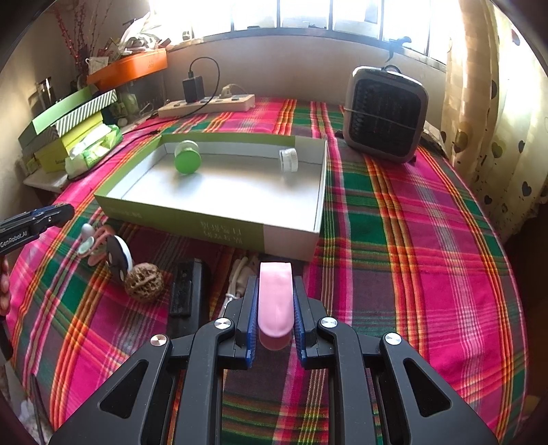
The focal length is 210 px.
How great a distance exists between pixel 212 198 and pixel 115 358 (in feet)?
0.590

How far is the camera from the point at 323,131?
1.105ft

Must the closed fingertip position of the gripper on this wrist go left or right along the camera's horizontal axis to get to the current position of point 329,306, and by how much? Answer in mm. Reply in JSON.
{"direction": "right", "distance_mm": 39}

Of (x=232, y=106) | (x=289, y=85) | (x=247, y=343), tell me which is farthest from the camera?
(x=289, y=85)

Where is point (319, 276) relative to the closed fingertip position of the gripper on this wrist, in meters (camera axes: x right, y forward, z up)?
(0.035, 0.026, 0.001)

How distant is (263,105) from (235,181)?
326 millimetres

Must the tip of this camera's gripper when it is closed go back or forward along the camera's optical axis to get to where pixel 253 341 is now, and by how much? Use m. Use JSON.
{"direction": "back", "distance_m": 0.052}

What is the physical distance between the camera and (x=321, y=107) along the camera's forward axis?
44.7cm

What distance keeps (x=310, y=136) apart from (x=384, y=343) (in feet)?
1.046

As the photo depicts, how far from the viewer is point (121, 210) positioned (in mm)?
175

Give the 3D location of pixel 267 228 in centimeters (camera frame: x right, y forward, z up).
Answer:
(-0.3, 14.2, 0.1)

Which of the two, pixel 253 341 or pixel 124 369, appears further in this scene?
pixel 253 341

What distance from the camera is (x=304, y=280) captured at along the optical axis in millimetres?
154

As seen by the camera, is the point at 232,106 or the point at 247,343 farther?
the point at 232,106

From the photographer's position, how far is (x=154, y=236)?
0.598 ft

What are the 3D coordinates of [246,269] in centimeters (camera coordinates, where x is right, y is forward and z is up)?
(-1.9, 15.1, -2.9)

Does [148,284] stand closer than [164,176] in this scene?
Yes

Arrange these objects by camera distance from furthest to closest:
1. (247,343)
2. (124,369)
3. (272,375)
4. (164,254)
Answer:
(164,254) > (272,375) > (247,343) > (124,369)

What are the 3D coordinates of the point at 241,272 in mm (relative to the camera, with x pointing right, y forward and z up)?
(-22, 148, -30)

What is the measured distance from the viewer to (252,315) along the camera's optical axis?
0.087m

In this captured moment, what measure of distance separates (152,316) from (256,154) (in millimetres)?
219

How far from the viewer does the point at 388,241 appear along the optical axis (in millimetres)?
175

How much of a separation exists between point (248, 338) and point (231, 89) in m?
0.567

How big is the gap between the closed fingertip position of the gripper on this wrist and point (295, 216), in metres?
0.083

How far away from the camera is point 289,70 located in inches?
17.88

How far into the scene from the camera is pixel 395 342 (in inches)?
2.44

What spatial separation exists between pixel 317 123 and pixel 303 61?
252mm
